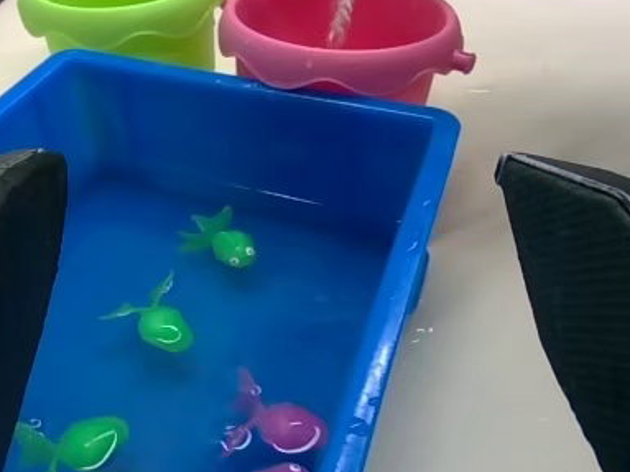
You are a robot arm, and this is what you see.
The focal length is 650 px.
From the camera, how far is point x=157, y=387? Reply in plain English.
The camera is 24.5 cm from point x=157, y=387.
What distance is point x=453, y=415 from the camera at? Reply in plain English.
Looks like 24.8 cm.
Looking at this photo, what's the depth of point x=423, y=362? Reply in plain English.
About 26.4 cm.
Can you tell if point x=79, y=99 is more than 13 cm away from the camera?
Yes
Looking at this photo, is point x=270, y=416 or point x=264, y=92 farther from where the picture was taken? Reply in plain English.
Point x=264, y=92 is further away.
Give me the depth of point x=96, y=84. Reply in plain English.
Depth: 30.4 cm.
